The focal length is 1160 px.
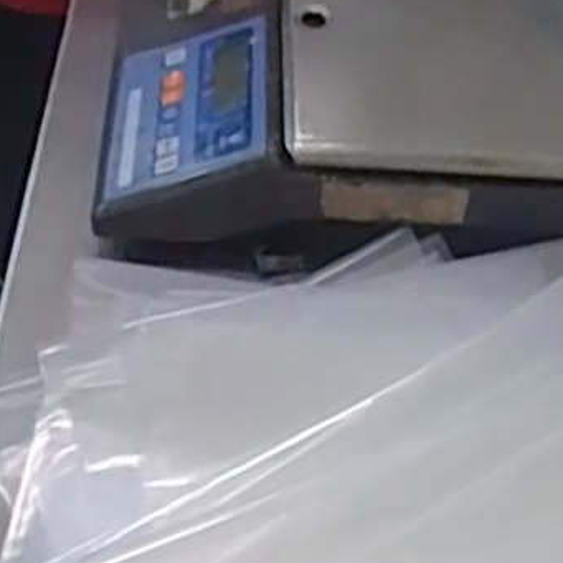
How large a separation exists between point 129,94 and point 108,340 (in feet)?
0.718

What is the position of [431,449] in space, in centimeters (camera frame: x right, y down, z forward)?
(7.8, 8.8, 60.3)

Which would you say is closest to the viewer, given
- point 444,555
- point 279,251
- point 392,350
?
point 444,555

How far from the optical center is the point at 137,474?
591mm

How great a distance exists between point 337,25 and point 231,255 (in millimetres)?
247

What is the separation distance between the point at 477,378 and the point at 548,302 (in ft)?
0.216

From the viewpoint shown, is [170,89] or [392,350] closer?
[392,350]

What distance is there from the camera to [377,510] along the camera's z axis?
0.578m

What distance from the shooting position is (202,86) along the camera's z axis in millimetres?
755

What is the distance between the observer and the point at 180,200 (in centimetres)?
69.5

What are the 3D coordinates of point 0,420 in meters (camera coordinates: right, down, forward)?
(-0.153, 0.075, 0.638)

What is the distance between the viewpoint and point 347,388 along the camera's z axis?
0.616m

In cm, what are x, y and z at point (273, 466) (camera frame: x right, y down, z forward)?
(-0.4, 9.4, 58.9)

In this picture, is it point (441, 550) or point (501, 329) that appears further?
point (501, 329)

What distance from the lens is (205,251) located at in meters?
0.715

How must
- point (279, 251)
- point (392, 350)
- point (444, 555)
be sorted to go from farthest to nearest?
point (279, 251), point (392, 350), point (444, 555)

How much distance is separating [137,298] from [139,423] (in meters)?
0.074

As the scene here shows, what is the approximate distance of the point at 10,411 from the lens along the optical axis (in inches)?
25.09

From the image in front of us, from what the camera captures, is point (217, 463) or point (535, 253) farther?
point (535, 253)

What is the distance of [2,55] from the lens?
56.99 inches

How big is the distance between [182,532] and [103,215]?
0.218 m

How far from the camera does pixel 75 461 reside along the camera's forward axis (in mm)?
594

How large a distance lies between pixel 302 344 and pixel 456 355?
84mm
